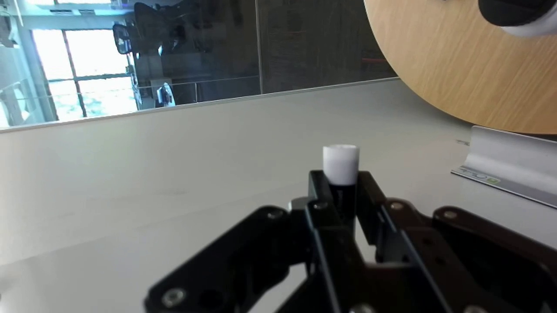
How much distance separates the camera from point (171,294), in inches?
Estimated at 3.2 in.

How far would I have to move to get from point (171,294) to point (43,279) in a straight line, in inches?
That's roughly 9.2 in.

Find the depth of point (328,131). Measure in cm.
Roughly 64.9 cm from the viewpoint.

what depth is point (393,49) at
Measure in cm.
Depth: 73.9 cm.

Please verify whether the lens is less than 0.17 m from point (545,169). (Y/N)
N

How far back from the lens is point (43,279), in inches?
It's about 9.7 in away.

